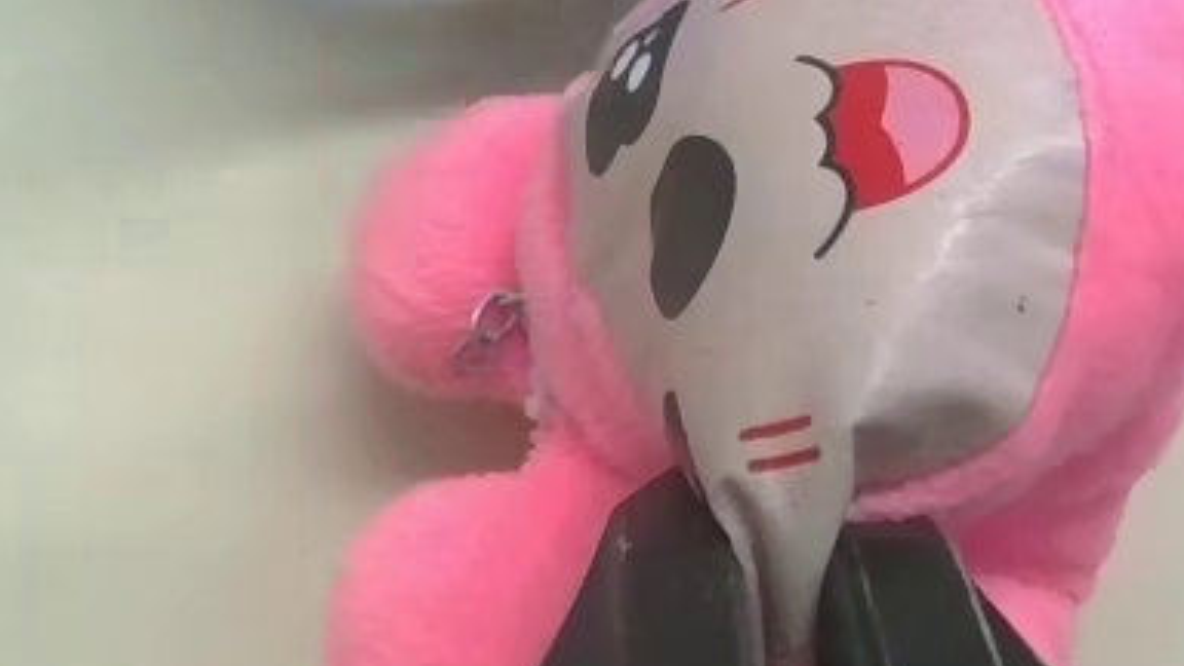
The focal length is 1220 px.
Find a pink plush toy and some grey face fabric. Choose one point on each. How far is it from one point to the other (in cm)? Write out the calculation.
Pink plush toy: pixel (871, 238), depth ~ 8.3 cm
Grey face fabric: pixel (830, 146), depth ~ 8.8 cm
Offset in the image plane ~ 0.8 cm
Depth offset = 8.8 - 8.3 = 0.5 cm
Straight-line distance = sqrt(offset in the image plane**2 + depth offset**2) = sqrt(0.8**2 + 0.5**2) = 0.9 cm
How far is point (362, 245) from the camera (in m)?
0.13
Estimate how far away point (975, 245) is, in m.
0.08
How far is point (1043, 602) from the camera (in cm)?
10.3
